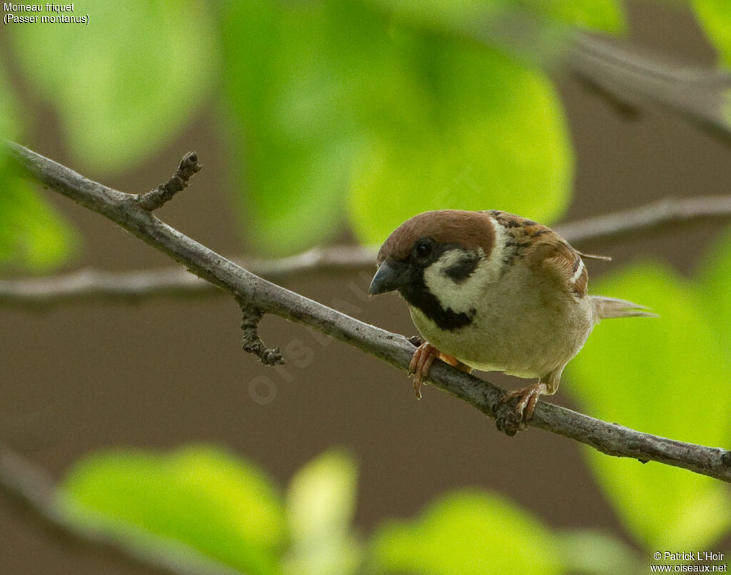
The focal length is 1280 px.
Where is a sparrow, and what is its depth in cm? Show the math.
Pixel: (493, 297)
Opposite edges: (382, 249), (653, 314)
Size in the image = √((653 - 382)² + (314 - 249)²) = 279 px
Actual size ≈ 7.6 cm
Depth = focal length × actual size / size in the image = 1280 × 7.6 / 279 = 34.9 cm
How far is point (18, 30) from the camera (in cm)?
25.4
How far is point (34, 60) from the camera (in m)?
0.251
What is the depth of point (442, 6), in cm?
24.2
